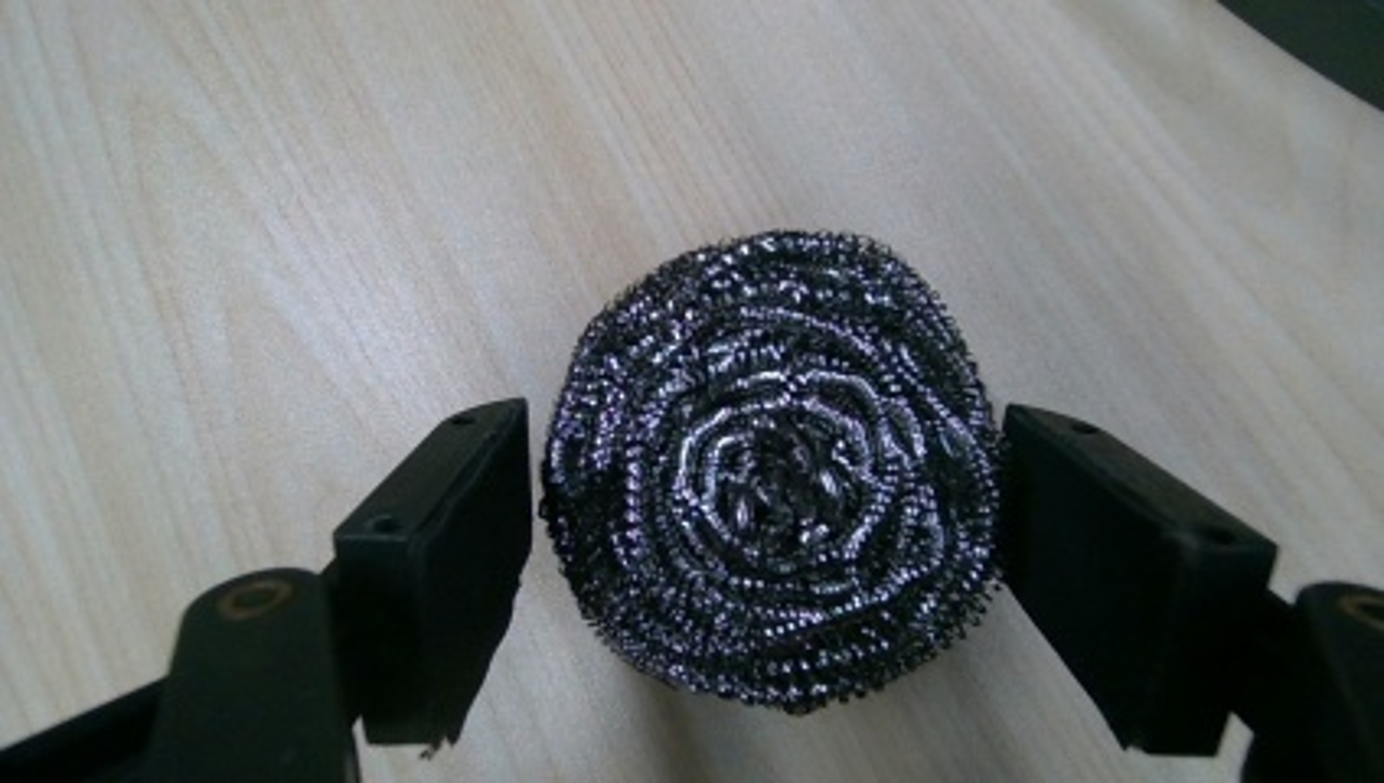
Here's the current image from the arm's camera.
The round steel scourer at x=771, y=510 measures 5.4 centimetres across.
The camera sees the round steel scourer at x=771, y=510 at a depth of 8.0 centimetres.
